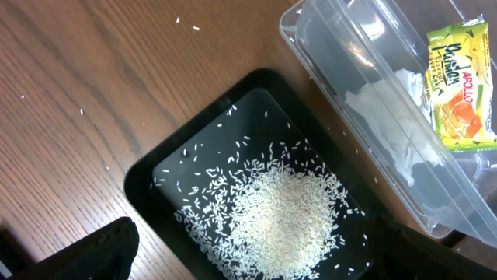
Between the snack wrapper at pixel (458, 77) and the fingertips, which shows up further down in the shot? The fingertips are further down in the shot.
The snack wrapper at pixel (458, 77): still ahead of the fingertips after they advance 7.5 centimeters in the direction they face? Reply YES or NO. YES
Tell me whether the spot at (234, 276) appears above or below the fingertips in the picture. The spot at (234, 276) appears below the fingertips in the picture.
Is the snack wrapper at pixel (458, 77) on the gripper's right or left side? That's right.
